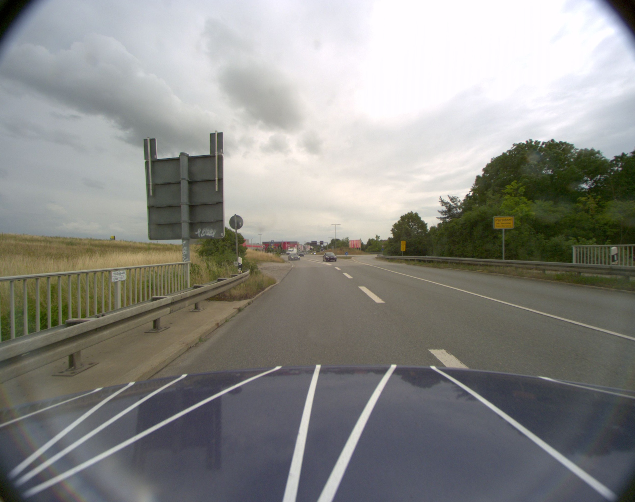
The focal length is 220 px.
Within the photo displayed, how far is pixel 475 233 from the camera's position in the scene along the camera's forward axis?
1890 cm

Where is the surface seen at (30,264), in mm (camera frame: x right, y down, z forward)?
(-15759, 612, 12182)

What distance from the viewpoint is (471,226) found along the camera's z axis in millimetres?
19389

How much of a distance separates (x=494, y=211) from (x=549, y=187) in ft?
27.4

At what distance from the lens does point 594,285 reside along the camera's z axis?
24.4ft

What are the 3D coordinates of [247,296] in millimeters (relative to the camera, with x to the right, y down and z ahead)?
(-2301, 1390, 7190)

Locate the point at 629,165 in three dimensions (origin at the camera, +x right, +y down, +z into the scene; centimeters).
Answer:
(2590, -732, 1857)

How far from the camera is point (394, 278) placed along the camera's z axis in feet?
39.7

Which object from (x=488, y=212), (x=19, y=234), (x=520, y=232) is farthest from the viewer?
(x=19, y=234)

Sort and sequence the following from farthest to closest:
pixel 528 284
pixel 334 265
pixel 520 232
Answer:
pixel 334 265 > pixel 520 232 > pixel 528 284

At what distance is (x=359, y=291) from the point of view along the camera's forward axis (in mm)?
8610

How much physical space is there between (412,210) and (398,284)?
111 ft

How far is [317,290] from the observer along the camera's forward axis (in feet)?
29.7

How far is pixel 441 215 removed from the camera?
33772 millimetres

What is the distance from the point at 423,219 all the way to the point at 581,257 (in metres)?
28.2

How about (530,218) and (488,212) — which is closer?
(530,218)

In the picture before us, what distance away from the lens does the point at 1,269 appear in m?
10.6

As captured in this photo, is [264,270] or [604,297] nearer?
[604,297]

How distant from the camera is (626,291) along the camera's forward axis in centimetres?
664

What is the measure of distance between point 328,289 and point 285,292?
1.82 metres

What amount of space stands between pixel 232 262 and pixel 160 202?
12.9 ft

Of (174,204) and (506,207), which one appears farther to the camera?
(506,207)

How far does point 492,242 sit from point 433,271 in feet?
22.8
